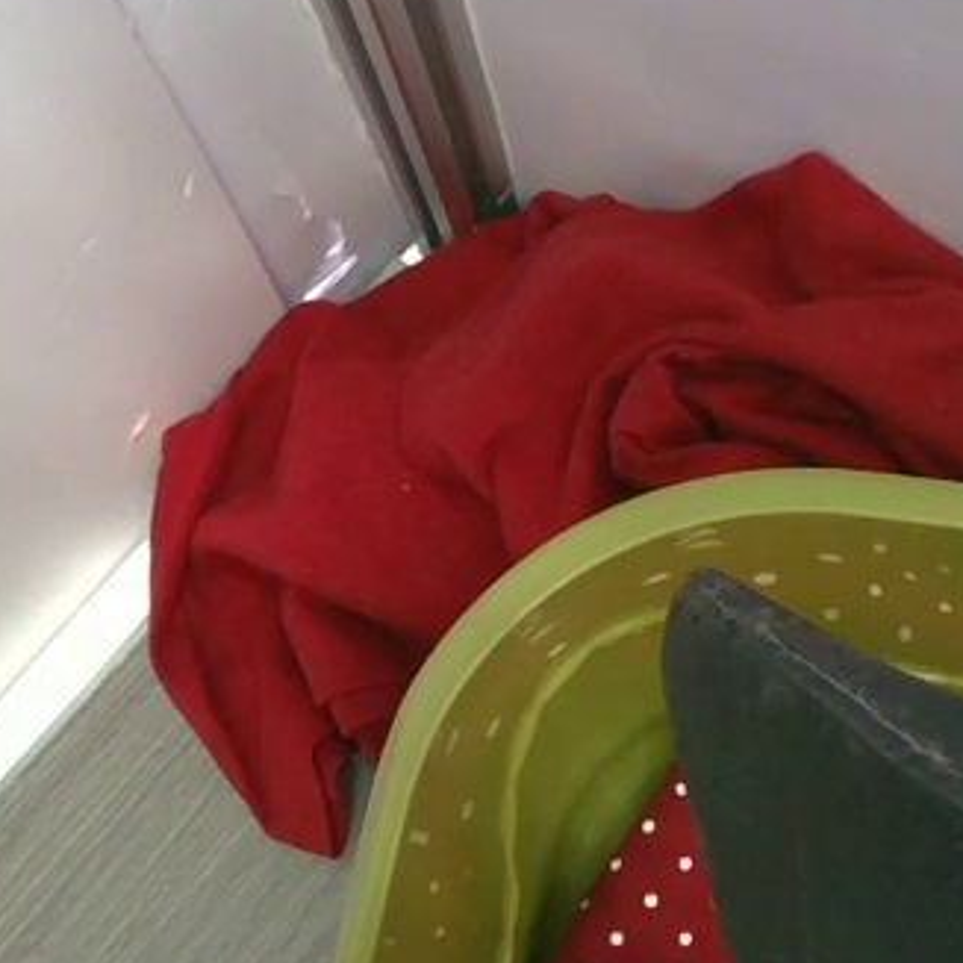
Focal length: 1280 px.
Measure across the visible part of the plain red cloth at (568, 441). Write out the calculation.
True size ≈ 25.2 cm
Opposite edges: (156, 667), (931, 242)
Size in the image = √((931 - 156)² + (667 - 242)²) = 884 px
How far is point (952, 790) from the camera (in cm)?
8.3
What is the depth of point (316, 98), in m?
0.389
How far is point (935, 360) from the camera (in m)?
0.270
